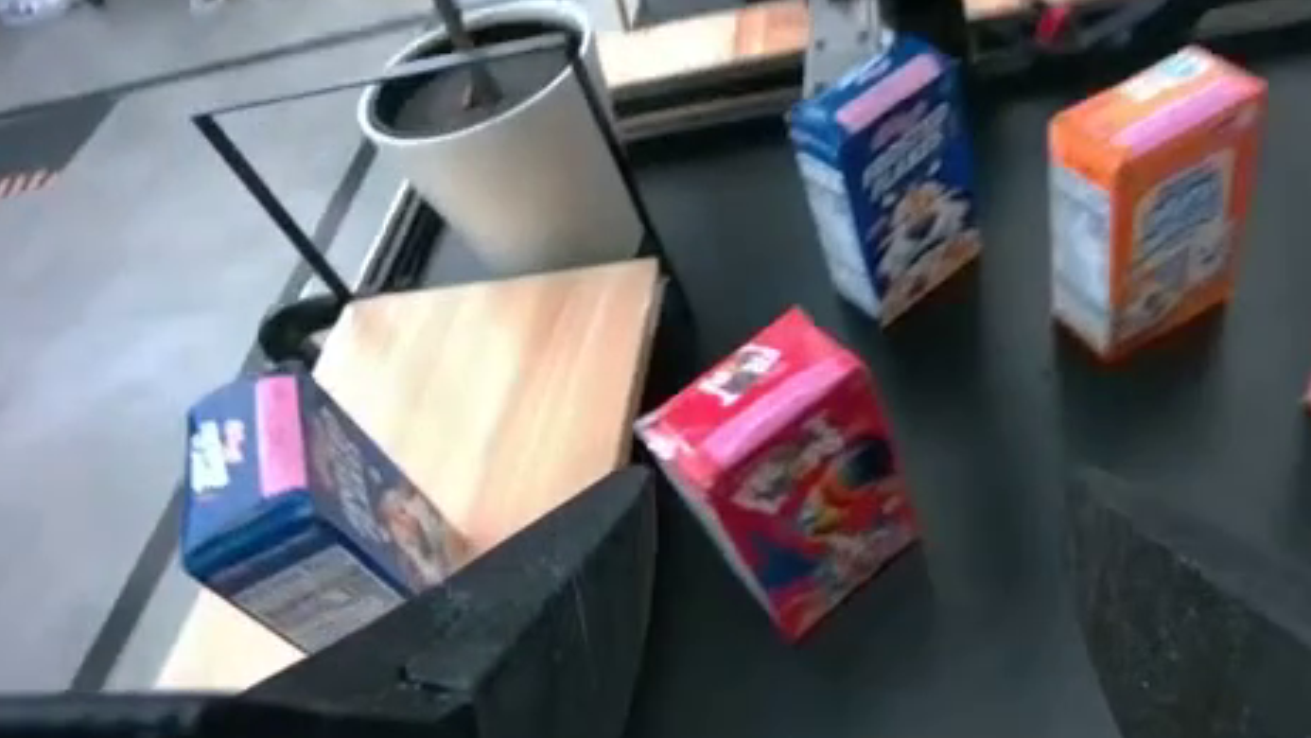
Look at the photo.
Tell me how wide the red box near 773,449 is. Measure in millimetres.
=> 73 millimetres
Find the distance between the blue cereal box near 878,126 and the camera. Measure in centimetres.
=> 40.7 centimetres
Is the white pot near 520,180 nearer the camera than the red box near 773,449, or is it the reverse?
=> the red box
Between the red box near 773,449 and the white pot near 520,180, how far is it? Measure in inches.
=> 9.6 inches
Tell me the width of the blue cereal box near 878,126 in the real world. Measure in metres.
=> 0.081 metres
